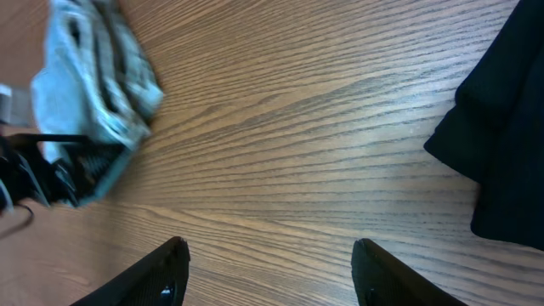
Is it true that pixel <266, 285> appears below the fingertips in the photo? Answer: yes
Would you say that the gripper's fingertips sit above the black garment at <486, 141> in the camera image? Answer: no
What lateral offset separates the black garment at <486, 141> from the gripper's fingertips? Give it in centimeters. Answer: 12.7 right
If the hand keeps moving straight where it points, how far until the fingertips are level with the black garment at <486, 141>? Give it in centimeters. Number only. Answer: 7.7
